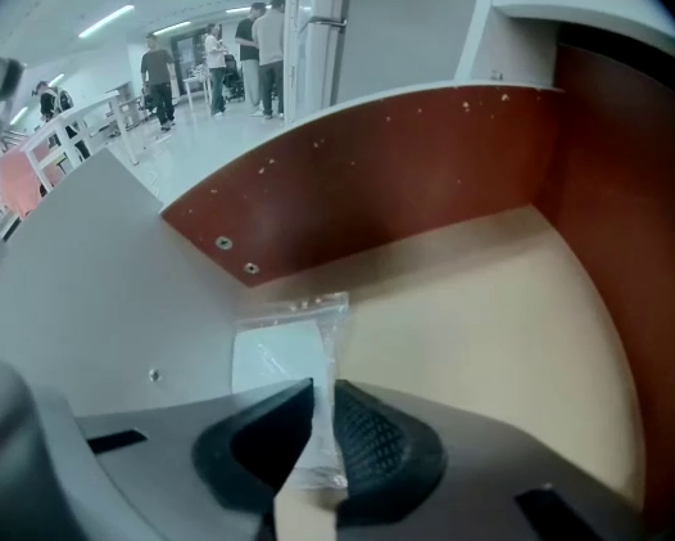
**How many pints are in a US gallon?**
8 pints

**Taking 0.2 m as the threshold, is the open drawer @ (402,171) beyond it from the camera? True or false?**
false

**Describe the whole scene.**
A gripper with dark fingers reaches into an open compartment with reddish-brown and pale grey sides and a beige bottom, where a clear plastic bag lies between its fingers. Beyond it is a bright room with ceiling lights, white frames and several people standing around.

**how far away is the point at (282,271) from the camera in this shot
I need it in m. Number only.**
0.156

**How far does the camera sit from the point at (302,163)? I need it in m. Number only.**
0.094

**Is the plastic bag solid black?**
No, the plastic bag is clear.

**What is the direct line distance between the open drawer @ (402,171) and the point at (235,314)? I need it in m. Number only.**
0.163

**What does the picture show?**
A dark gripper is at a clear plastic bag inside an open drawer-like compartment, with people standing in a bright room behind.

